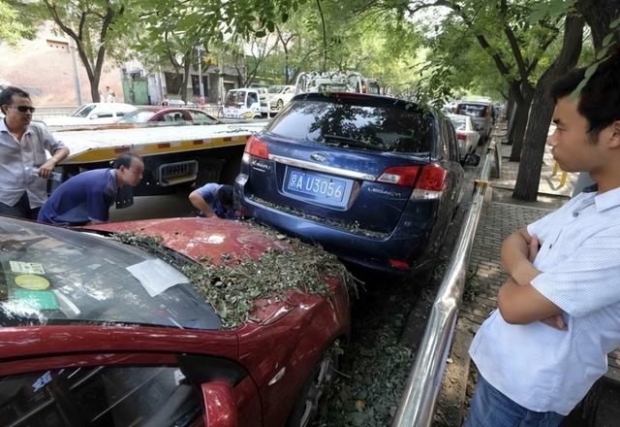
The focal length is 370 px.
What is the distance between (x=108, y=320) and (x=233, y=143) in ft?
16.4

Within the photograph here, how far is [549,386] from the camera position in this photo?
4.04ft

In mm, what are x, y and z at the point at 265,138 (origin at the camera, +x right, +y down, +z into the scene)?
(-379, -645, 3217)

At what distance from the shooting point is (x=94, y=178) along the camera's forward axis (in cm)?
319

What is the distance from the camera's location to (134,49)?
2.17 m

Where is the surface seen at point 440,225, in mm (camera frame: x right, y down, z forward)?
(1049, 97, 3012)

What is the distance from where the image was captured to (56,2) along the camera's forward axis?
11547 mm

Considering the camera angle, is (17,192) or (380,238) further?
(17,192)

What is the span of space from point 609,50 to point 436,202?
1647 millimetres

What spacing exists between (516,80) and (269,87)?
21.3m

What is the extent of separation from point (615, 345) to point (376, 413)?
1441 millimetres

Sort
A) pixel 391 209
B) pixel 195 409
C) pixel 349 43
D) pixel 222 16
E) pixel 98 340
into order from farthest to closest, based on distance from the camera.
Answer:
1. pixel 349 43
2. pixel 391 209
3. pixel 222 16
4. pixel 195 409
5. pixel 98 340

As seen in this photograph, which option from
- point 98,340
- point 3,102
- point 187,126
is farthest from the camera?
point 187,126

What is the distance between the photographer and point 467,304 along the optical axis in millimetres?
3373

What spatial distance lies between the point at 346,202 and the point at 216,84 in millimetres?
36057

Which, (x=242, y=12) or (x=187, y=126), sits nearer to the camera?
(x=242, y=12)

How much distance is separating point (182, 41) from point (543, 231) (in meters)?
2.09

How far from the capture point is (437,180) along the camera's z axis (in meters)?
2.69

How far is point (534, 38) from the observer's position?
28.0 ft

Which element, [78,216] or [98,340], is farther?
[78,216]

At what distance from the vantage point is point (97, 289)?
53.6 inches

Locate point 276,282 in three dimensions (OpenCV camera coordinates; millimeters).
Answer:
(-176, 365, 1971)

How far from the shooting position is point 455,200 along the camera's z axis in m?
4.16
